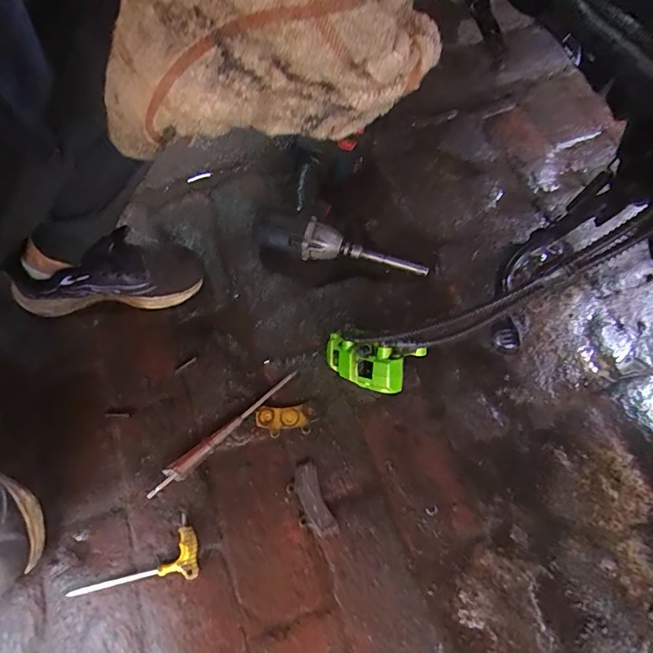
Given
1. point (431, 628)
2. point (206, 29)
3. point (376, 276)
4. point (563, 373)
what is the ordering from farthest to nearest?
point (376, 276)
point (563, 373)
point (431, 628)
point (206, 29)

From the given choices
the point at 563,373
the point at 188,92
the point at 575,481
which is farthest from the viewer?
the point at 563,373

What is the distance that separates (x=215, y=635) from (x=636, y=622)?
459 mm

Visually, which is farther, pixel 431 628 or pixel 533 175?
pixel 533 175

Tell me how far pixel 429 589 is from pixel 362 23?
0.542 metres

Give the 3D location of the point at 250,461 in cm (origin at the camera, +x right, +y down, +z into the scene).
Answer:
(-9.6, 17.0, 55.7)

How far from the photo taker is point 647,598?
19.39 inches

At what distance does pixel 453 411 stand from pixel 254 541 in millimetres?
297

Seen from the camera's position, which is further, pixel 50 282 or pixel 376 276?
pixel 376 276

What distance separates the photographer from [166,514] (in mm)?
526

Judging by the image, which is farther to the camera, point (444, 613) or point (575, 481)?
point (575, 481)

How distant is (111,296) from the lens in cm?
63.0

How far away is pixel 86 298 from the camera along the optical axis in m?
0.616

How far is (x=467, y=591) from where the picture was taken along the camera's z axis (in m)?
0.497

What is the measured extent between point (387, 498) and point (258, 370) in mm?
236

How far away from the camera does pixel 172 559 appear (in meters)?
0.507

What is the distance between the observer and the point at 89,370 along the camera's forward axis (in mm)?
610

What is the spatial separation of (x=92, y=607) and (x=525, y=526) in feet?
1.645

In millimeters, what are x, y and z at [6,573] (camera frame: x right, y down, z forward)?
(-338, 261, 468)

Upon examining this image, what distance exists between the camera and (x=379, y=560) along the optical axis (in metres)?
0.509

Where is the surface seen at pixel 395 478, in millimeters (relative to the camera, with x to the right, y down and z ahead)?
(86, 188, 549)

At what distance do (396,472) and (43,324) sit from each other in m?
0.531

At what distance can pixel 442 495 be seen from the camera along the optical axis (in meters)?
0.539
